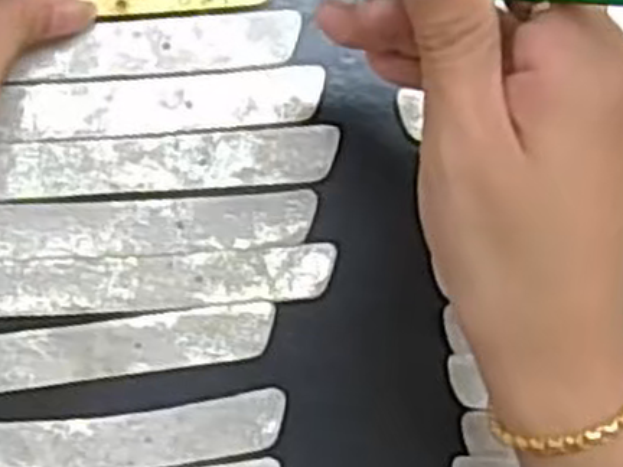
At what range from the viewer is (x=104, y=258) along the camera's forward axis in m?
0.364

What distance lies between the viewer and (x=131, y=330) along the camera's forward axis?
14.30 inches

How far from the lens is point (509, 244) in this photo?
27.0cm

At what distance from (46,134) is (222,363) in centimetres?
9.5

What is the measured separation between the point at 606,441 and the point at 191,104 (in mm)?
173

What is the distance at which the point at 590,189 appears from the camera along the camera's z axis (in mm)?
268

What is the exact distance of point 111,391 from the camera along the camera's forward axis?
363 millimetres

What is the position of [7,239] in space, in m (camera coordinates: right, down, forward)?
(-0.099, 0.002, 0.361)

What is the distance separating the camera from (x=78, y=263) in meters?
0.364

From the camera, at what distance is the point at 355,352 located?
1.235ft

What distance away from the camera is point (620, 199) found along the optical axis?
274 millimetres

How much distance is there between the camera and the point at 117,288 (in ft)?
1.194

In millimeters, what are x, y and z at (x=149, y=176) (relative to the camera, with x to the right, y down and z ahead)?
(-54, -19, 367)

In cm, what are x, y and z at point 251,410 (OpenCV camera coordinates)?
(-2.0, 5.9, 36.9)
